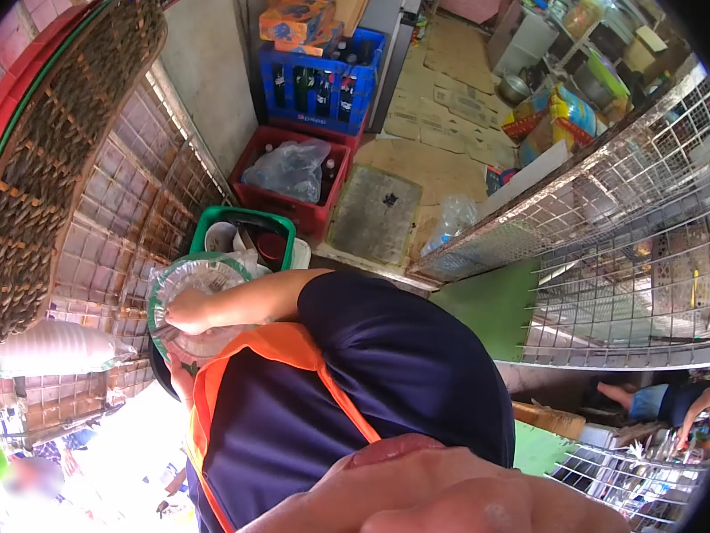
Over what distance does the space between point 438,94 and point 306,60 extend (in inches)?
46.99

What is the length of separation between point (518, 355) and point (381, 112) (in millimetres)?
1215

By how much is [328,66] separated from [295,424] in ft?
3.022

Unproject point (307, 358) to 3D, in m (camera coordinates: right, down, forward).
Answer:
(-0.044, 0.086, 0.244)

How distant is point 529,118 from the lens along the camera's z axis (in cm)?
133.3

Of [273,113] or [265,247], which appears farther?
[273,113]

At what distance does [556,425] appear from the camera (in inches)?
35.33

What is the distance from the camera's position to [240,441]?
0.201 m

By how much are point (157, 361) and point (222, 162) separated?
65.6cm

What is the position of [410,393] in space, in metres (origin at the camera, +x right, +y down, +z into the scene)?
(0.040, 0.087, 0.173)

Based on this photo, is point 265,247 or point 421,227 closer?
point 265,247

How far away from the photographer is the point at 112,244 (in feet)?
1.280

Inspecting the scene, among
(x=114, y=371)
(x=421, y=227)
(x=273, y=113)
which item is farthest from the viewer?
(x=421, y=227)

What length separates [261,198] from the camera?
963 millimetres

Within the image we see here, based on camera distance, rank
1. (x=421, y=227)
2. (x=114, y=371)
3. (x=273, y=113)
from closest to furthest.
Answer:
(x=114, y=371)
(x=273, y=113)
(x=421, y=227)

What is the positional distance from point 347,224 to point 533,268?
0.833 metres

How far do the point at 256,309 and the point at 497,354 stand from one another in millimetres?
649

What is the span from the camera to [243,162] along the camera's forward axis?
3.179 ft

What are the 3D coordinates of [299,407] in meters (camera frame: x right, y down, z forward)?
(-0.045, 0.119, 0.206)

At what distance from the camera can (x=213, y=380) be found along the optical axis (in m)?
0.265

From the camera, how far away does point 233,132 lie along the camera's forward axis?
79.2 centimetres

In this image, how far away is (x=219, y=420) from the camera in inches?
9.36
